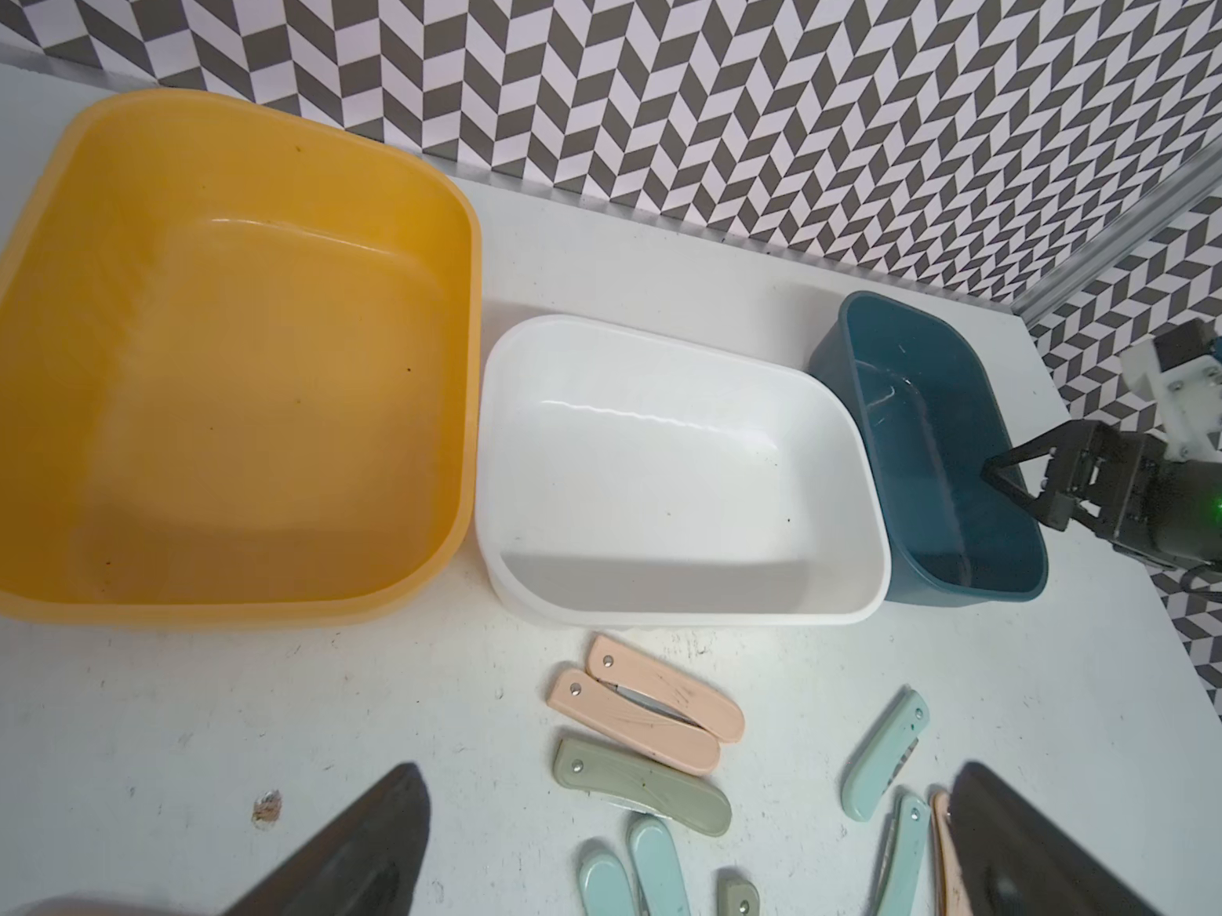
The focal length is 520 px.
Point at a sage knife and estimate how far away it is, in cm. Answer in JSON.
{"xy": [641, 781], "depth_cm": 27.7}
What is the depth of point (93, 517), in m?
0.228
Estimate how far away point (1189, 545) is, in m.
0.315
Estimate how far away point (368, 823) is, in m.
0.075
